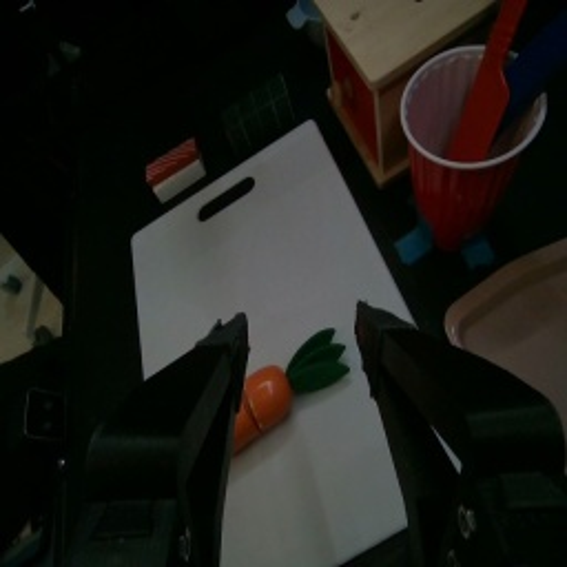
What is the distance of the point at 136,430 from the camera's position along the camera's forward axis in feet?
0.24

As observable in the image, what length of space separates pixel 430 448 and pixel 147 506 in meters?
0.08

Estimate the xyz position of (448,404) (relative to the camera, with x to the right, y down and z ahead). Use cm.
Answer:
(3.7, 2.0, 7.8)

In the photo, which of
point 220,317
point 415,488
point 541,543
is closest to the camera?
point 541,543

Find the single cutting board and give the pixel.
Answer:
[233,277]

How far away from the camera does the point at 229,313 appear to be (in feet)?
1.30

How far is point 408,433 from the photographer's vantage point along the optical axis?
111 millimetres

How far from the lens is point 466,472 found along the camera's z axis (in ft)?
0.24

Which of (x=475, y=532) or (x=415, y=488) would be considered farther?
(x=415, y=488)

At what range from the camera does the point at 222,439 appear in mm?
112

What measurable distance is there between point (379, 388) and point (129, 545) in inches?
3.42

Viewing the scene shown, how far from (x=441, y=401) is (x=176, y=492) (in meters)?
0.06

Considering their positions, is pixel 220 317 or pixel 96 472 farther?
pixel 220 317

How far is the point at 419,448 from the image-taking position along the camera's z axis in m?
0.11

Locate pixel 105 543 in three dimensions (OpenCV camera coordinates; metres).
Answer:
(-0.034, 0.037, 0.066)

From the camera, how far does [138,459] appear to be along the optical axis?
0.231ft

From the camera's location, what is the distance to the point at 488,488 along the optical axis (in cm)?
7.0
